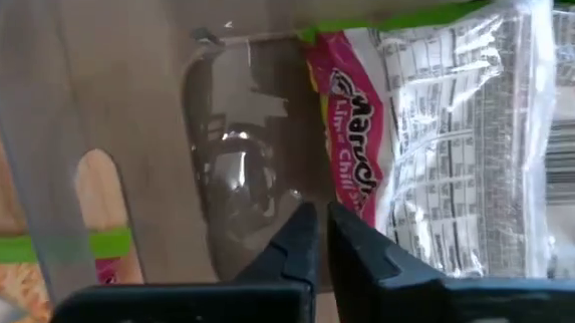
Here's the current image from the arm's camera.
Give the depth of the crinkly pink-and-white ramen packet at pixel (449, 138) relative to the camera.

approximately 4.6 inches

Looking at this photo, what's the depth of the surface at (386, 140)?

approximately 4.5 inches

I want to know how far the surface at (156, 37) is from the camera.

approximately 5.5 inches

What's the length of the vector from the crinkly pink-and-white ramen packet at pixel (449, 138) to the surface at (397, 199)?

approximately 1.1 inches

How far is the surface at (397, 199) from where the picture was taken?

approximately 4.6 inches

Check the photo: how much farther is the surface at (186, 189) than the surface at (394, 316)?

approximately 4.0 inches

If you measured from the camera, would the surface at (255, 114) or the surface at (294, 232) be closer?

the surface at (294, 232)

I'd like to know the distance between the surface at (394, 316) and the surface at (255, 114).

approximately 4.3 inches

